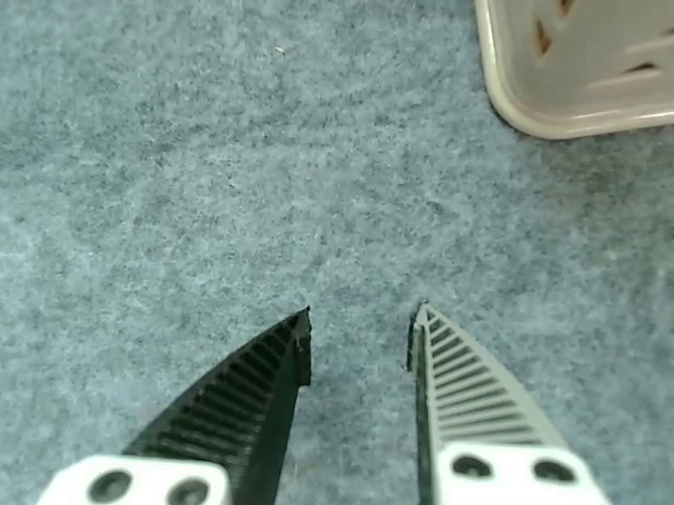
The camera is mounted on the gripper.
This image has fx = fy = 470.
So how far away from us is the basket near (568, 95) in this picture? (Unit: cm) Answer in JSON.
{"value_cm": 11.1}

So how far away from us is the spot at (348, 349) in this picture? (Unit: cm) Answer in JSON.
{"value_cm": 12.7}

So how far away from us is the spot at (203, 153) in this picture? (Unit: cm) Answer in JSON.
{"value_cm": 13.5}

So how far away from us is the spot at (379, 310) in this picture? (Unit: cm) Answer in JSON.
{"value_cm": 12.6}

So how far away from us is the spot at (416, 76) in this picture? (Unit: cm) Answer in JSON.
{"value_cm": 12.9}

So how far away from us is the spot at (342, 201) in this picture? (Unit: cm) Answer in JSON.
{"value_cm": 12.9}

